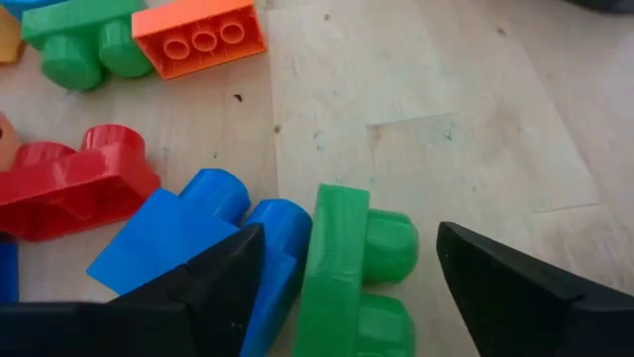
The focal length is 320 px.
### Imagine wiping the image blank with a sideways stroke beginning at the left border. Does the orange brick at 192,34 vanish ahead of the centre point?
yes

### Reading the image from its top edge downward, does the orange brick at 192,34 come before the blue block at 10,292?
yes

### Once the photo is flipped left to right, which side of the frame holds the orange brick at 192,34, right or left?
right

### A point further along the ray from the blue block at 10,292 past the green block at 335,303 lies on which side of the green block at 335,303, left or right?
right

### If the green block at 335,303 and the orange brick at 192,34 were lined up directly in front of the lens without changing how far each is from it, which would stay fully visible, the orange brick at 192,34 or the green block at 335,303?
the green block

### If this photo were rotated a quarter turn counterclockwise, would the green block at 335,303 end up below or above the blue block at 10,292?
above

